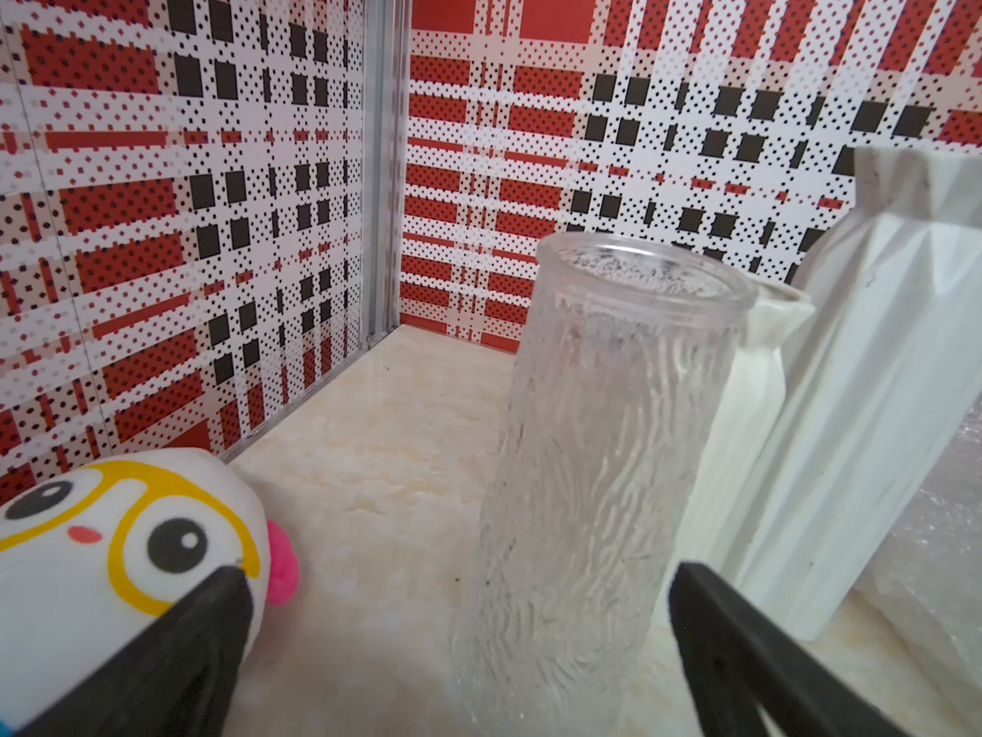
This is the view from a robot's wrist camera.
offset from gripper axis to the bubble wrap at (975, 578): Right 26 cm / down 12 cm.
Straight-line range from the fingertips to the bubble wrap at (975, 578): 30 cm.
